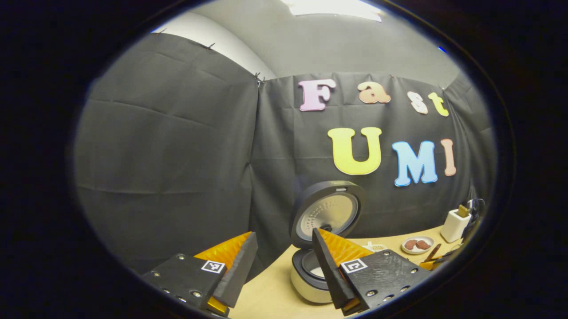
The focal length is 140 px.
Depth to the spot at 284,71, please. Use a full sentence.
From where the picture was taken, the spot at 284,71 is about 102.4 in away.
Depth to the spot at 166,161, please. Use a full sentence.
From where the picture was taken, the spot at 166,161 is about 17.6 in away.
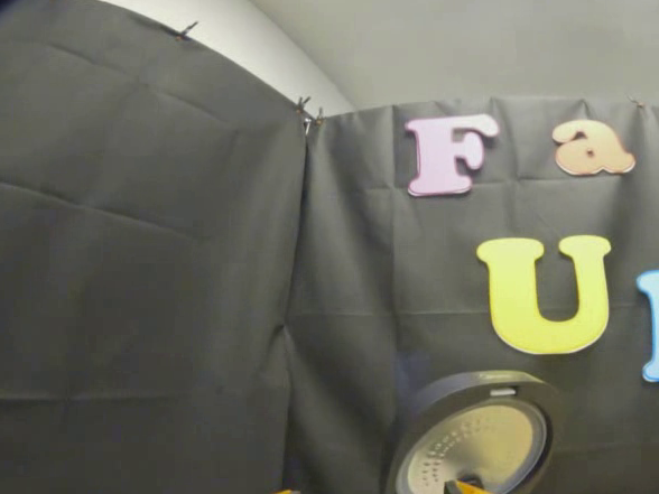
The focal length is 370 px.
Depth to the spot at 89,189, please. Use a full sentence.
From where the picture was taken, the spot at 89,189 is about 23.0 in away.
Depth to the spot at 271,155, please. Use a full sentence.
From where the picture was taken, the spot at 271,155 is about 45.4 in away.
